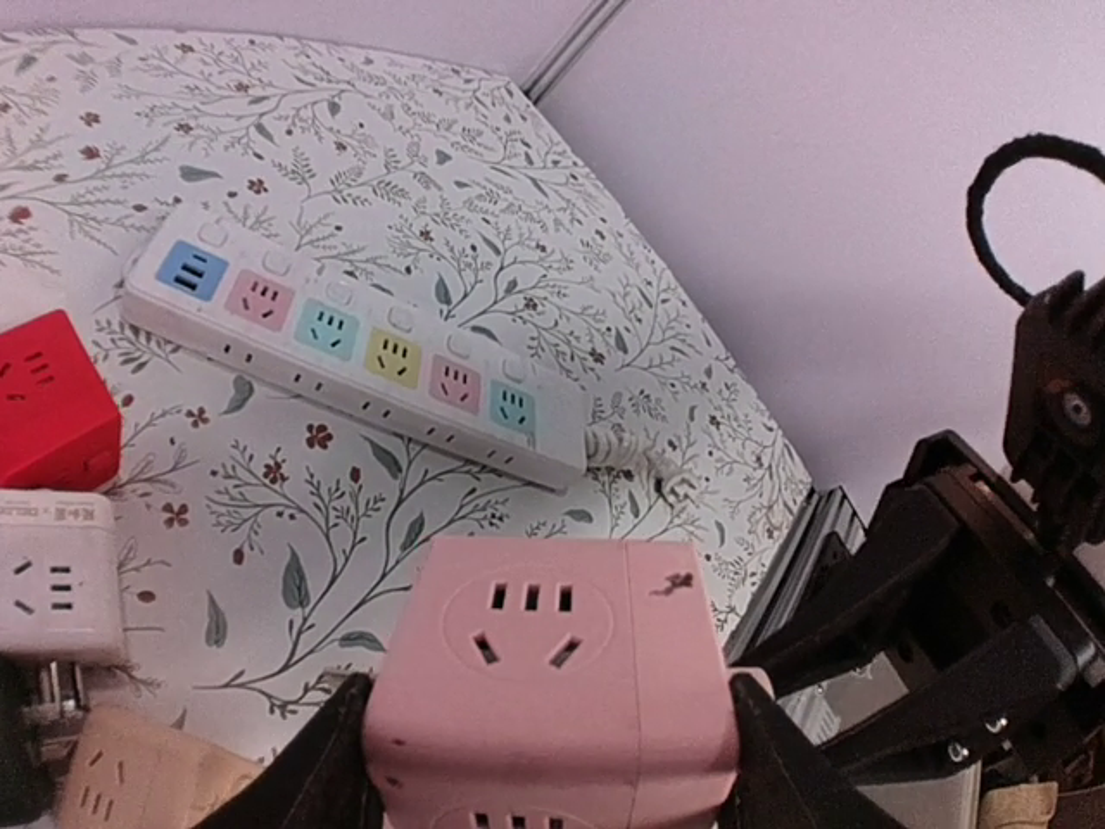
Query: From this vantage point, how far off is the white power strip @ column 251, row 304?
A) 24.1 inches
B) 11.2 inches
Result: B
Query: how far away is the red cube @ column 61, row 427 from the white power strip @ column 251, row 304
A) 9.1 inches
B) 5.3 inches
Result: B
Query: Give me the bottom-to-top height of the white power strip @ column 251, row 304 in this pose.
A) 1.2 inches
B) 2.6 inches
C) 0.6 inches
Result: A
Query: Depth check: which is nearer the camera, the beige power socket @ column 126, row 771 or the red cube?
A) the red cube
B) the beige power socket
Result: B
